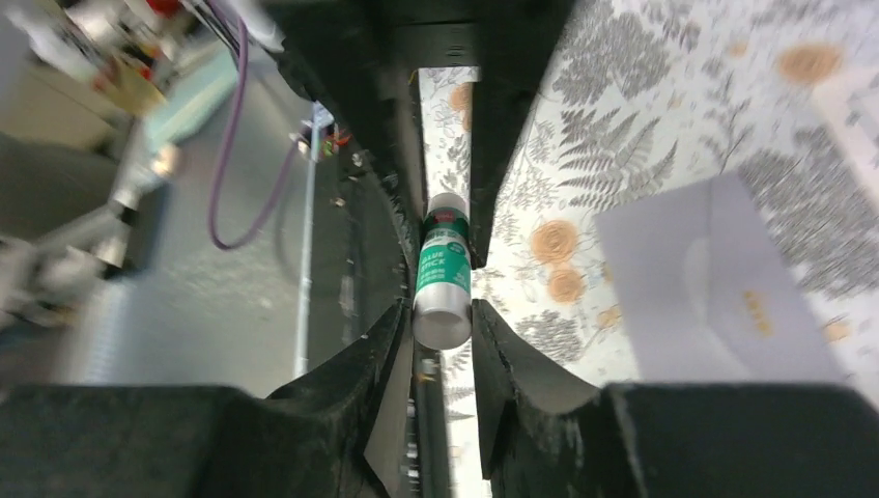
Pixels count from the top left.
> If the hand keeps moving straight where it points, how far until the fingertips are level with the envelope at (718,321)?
7.7 cm in the pointing direction.
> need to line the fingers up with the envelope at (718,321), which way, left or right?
Right, that's it.
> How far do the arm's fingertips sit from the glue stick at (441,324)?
About 0.9 cm from the glue stick at (441,324).
